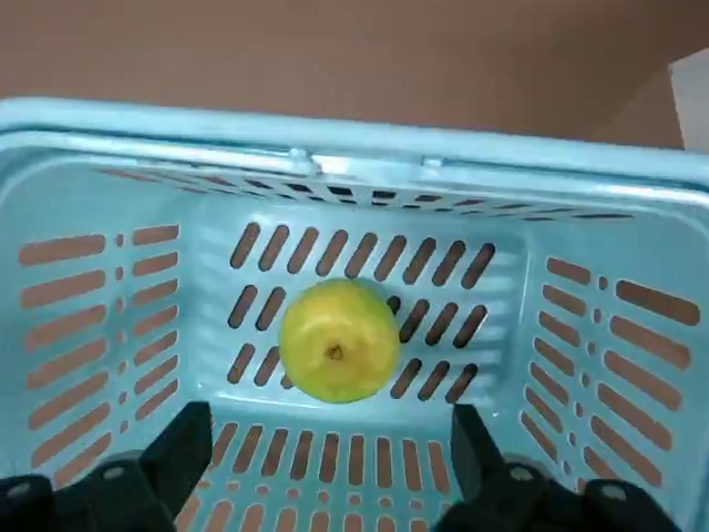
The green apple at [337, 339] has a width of 7.7 centimetres.
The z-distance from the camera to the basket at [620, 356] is 22.0 centimetres.
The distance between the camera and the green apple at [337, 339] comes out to 26.7 centimetres.
